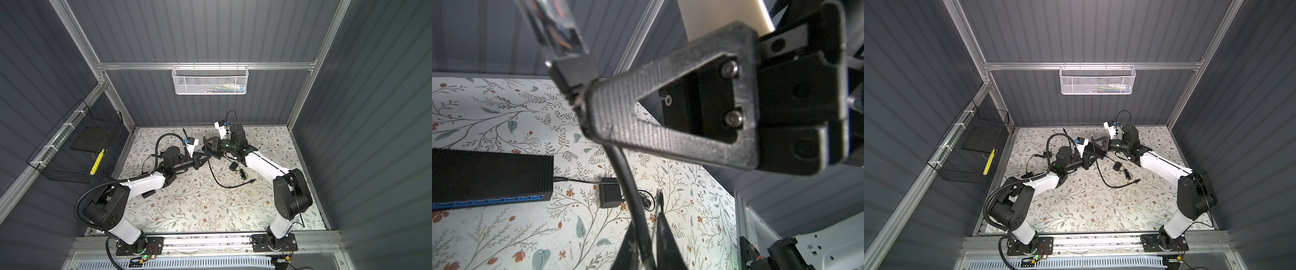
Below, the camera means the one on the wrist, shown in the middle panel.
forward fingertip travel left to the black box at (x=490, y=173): 104 mm
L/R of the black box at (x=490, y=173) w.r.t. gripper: left
